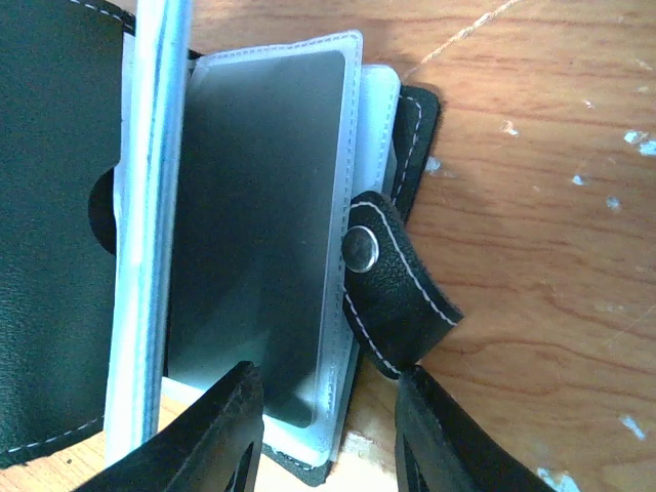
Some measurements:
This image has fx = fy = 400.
* **distance camera to the spot at pixel [340, 377]:** 9 cm
* **the spot at pixel [423, 186] z-depth:** 9 cm
* **camera range to the spot at pixel [503, 375]:** 9 cm
* **camera depth of the spot at pixel [500, 271]:** 9 cm
* **d(the spot at pixel [148, 117], the spot at pixel [340, 377]):** 7 cm
